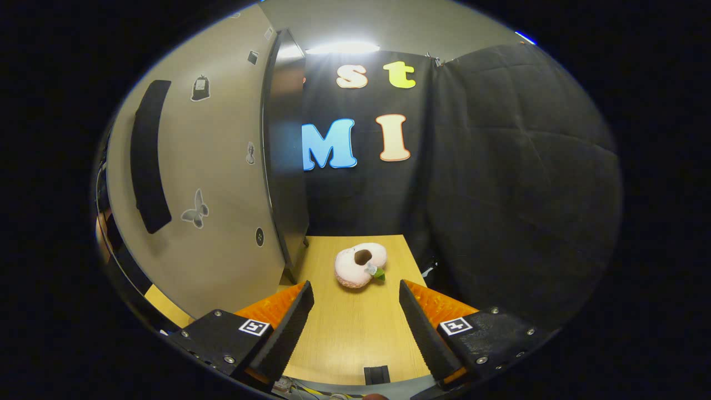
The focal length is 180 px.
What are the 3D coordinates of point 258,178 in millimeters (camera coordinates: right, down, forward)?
(-204, -61, 328)

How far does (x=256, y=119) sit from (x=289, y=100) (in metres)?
0.207

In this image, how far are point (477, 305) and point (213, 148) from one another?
1.065 m

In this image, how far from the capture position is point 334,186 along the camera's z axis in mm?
902

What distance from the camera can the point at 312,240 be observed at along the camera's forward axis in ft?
2.617

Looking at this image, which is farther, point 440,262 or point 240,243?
point 440,262

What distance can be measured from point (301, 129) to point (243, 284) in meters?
0.615

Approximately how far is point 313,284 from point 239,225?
1.307 feet

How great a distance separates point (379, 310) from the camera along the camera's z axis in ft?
1.449

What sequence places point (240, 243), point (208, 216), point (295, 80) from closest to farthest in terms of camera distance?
1. point (208, 216)
2. point (240, 243)
3. point (295, 80)

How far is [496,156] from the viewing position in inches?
21.31

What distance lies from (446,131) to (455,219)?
0.518 m

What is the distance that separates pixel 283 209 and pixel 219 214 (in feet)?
0.792

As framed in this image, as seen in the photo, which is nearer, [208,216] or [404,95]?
[208,216]

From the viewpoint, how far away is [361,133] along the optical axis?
852mm

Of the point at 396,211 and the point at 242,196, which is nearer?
the point at 242,196

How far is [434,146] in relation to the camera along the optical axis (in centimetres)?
86.1

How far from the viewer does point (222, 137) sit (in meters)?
0.190

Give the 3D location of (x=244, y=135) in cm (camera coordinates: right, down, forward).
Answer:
(-20.4, -14.3, 25.5)

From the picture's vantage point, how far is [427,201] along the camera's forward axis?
948mm

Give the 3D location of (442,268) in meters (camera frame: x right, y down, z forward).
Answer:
(0.495, 0.417, 0.884)

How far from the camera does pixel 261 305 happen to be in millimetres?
90

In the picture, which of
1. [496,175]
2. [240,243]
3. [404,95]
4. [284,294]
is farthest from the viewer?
[404,95]
